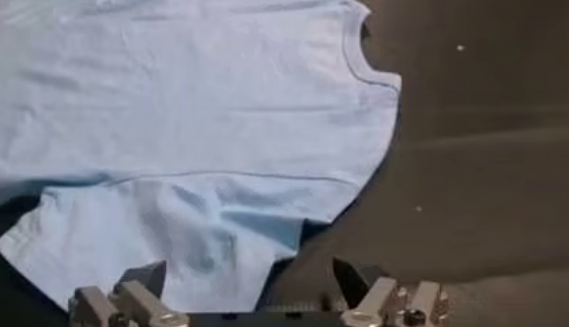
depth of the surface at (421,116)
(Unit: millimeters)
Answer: Seen from the camera, the surface at (421,116) lies at a depth of 313 millimeters.
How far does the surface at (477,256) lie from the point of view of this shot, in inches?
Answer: In this image, the depth of the surface at (477,256) is roughly 9.1 inches.
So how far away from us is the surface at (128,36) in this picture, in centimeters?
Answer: The estimated depth of the surface at (128,36) from the camera is 39.4 centimeters.
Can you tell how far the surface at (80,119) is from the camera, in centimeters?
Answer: From the lens, the surface at (80,119) is about 31.4 centimeters away.
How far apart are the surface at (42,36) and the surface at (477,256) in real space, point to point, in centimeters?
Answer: The 3D distance between the surface at (42,36) and the surface at (477,256) comes to 40.1 centimeters.
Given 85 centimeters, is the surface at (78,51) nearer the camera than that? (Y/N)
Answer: Y
